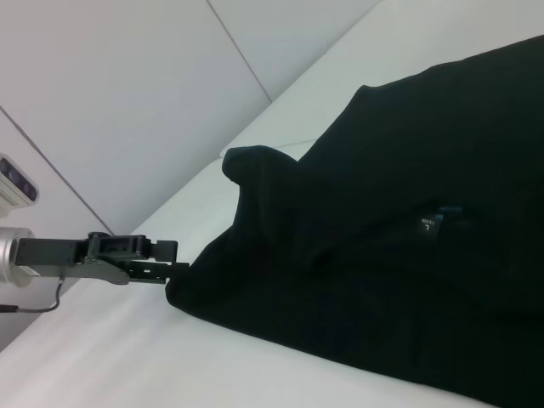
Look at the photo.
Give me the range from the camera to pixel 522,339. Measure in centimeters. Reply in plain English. Estimated at 24.4cm.
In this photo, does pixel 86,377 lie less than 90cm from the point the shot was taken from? Yep.
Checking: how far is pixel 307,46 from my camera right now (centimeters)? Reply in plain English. About 104.2cm from the camera.
